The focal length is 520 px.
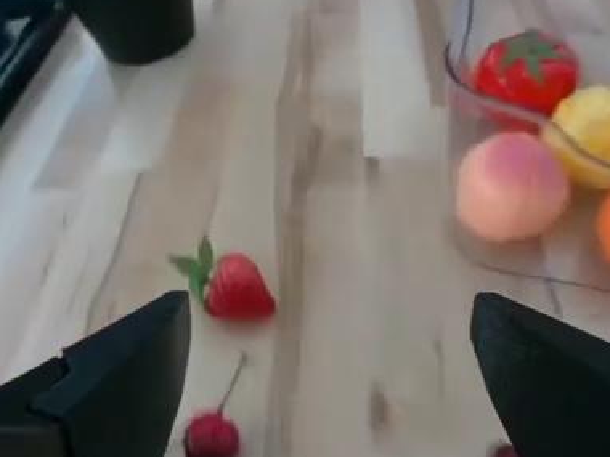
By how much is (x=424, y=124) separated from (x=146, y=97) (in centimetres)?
20.5

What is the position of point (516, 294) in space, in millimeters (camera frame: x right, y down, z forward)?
(100, 31, 250)

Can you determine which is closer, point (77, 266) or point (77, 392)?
point (77, 392)

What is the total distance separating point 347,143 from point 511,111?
0.097m

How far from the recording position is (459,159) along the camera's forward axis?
309mm

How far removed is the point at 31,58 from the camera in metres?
0.426

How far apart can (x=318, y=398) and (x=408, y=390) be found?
0.039 meters

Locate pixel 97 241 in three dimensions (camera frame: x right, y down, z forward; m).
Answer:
(-0.123, 0.008, 0.302)

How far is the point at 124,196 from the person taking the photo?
0.323m

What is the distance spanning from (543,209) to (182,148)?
22.3 centimetres

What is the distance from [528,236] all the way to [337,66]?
0.198 metres

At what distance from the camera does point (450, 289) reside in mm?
256

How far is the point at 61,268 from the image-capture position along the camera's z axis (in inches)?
11.49

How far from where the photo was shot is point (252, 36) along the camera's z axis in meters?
0.423

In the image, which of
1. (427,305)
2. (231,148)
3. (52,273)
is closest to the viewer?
(427,305)

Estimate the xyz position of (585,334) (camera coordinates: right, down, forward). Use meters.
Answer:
(0.046, 0.017, 0.086)

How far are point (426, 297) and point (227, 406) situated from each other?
10.7 centimetres

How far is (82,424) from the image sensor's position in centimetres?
6.0

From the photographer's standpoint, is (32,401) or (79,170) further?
(79,170)

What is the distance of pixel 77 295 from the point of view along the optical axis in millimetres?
278

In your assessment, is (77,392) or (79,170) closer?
(77,392)

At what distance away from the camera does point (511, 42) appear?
0.953 feet

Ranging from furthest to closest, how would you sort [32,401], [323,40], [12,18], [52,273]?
1. [12,18]
2. [323,40]
3. [52,273]
4. [32,401]
